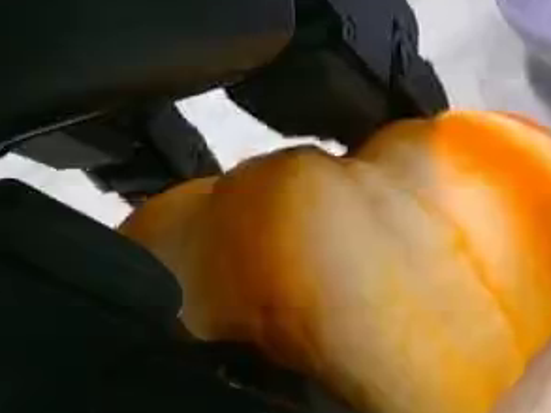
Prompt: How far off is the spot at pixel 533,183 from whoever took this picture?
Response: 4.9 inches

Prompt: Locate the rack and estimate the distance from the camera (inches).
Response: Not in view

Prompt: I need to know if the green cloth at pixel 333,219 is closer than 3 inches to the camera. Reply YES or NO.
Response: No green cloth in this image

